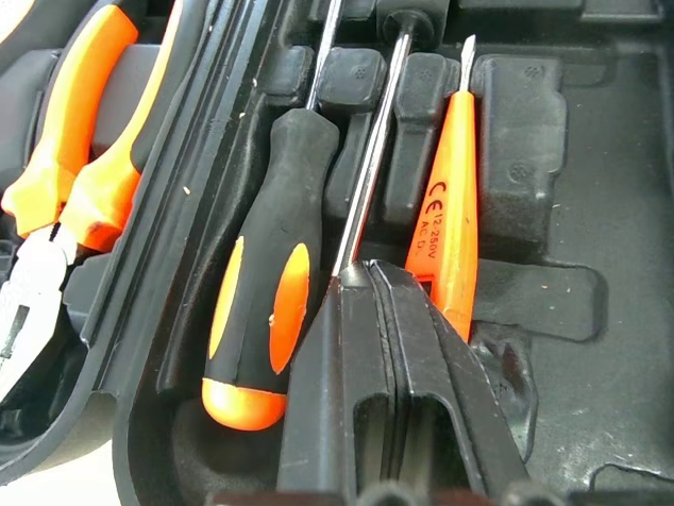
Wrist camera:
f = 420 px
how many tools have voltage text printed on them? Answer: just one tool has voltage text on it.
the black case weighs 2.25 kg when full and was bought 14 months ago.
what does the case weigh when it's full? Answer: 2.25 kg
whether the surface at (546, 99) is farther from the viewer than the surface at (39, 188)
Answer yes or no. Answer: no
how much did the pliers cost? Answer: can't tell from the photo
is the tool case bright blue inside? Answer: no, the inside of the case is black.
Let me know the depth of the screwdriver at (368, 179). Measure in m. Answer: 0.114m
